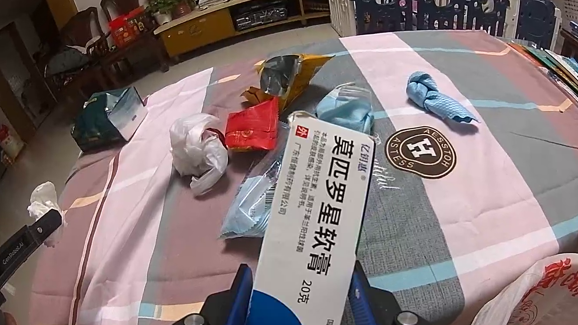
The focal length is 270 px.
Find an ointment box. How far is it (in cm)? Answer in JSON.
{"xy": [305, 250], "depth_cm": 10.9}
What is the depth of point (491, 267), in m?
0.179
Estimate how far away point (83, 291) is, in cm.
22.3
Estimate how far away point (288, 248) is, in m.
0.107
